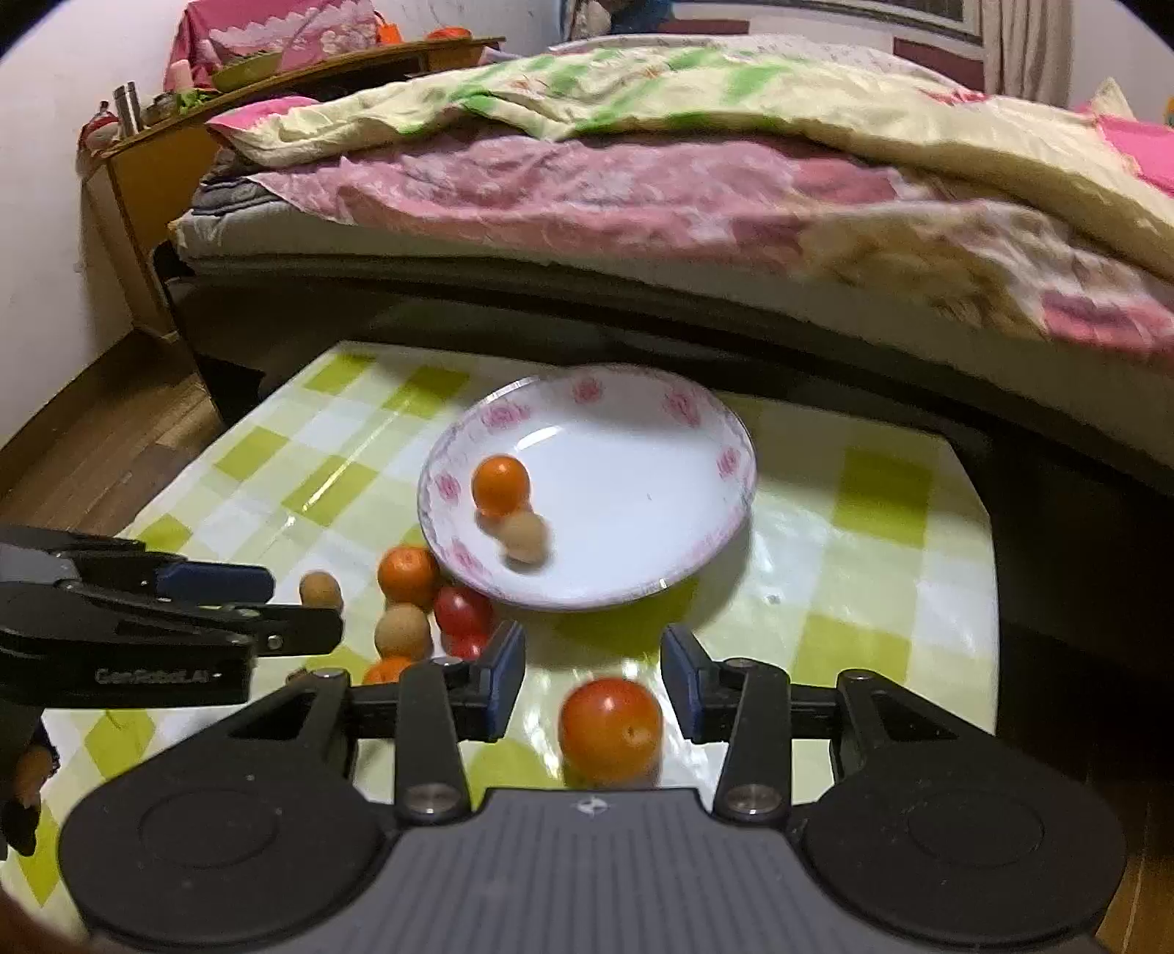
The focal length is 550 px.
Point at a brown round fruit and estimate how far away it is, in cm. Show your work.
Position in the image: (524, 536)
Endpoints: (522, 510), (522, 562)
Size in the image = 562 - 510 = 52 px
True size: about 2.7 cm
Distance from the camera = focal length * true size / size in the image = 550 * 2.7 / 52 = 28.6 cm
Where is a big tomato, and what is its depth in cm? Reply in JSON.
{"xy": [609, 726], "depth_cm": 18.8}
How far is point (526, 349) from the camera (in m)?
0.408
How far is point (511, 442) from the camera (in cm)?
34.6
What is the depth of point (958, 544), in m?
0.257
